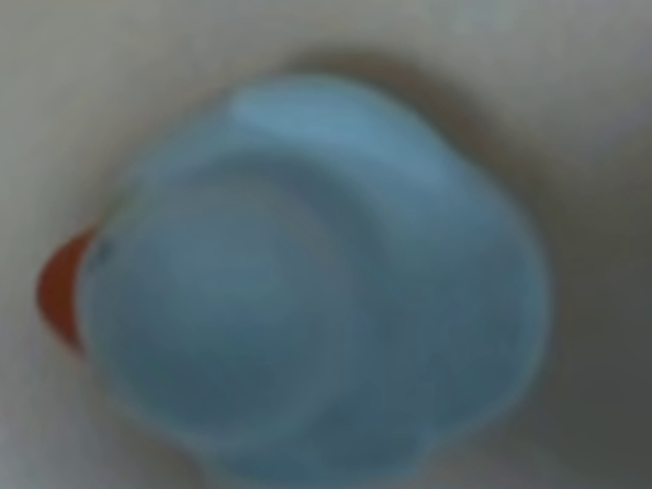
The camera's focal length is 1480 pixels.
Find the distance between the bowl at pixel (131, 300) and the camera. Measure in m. Not in frame.
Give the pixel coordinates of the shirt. Can't see any shirt.
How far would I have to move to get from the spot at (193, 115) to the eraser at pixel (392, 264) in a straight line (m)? Not in this picture.
